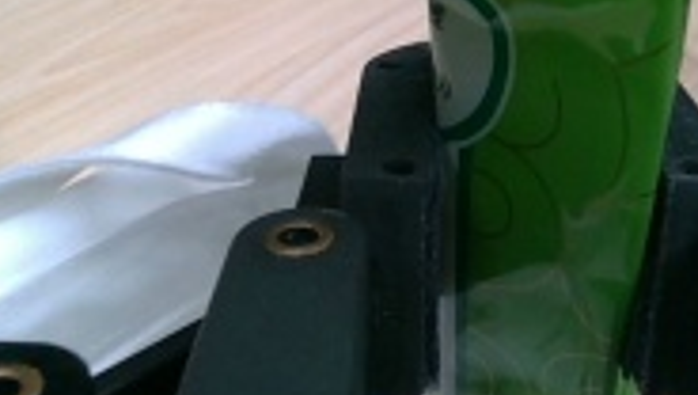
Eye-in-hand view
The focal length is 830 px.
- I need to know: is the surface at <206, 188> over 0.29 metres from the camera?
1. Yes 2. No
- 2
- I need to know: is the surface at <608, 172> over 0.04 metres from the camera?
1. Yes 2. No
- 1
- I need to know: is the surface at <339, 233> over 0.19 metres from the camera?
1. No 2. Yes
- 1
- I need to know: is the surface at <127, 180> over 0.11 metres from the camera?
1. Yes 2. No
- 1
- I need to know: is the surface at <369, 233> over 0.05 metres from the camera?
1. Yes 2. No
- 1
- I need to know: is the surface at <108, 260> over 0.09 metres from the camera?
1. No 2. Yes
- 2
